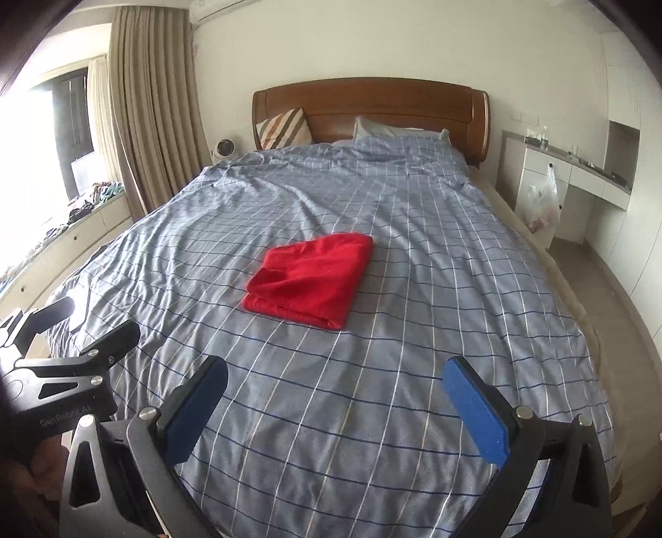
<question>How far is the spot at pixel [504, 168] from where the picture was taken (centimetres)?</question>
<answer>144.4 centimetres</answer>
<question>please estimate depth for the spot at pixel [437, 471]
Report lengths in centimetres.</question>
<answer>21.4 centimetres</answer>
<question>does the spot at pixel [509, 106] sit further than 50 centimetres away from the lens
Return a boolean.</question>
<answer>true</answer>
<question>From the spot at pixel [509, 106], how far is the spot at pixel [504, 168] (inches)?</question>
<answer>20.3 inches</answer>
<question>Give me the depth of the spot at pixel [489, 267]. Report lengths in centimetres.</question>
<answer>48.2 centimetres</answer>
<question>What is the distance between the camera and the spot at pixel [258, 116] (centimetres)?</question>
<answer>166.0 centimetres</answer>
